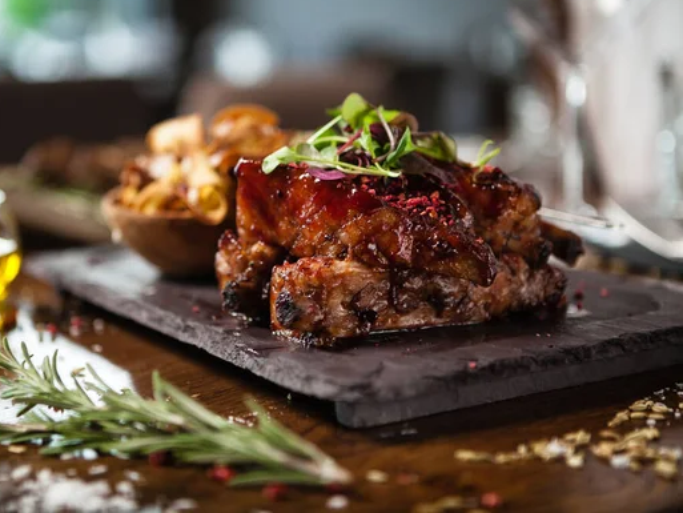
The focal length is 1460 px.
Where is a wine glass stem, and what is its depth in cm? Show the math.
Pixel: (571, 137)
Opposite edges: (571, 65), (573, 212)
Span in pixels = sqrt((573 - 571)**2 + (212 - 65)**2) = 147 px
Physical span ~ 9.5 cm
Depth = focal length * physical span / span in pixels = 1460 * 9.5 / 147 = 94.4 cm
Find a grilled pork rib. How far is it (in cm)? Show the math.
Pixel: (386, 251)
Opposite edges: (219, 253), (578, 245)
Span in pixels = sqrt((578 - 219)**2 + (253 - 245)**2) = 359 px
Physical span ~ 15.6 cm
Depth = focal length * physical span / span in pixels = 1460 * 15.6 / 359 = 63.4 cm
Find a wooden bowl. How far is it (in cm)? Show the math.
Pixel: (165, 237)
Opposite edges: (101, 209), (213, 257)
Span in pixels = sqrt((213 - 101)**2 + (257 - 209)**2) = 122 px
Physical span ~ 6.2 cm
Depth = focal length * physical span / span in pixels = 1460 * 6.2 / 122 = 74.2 cm
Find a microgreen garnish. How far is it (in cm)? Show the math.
Pixel: (365, 144)
Opposite edges: (264, 160), (490, 141)
Span in pixels = sqrt((490 - 264)**2 + (160 - 141)**2) = 227 px
Physical span ~ 10.2 cm
Depth = focal length * physical span / span in pixels = 1460 * 10.2 / 227 = 65.6 cm
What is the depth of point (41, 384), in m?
0.59
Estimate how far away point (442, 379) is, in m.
0.58
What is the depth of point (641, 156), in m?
1.09
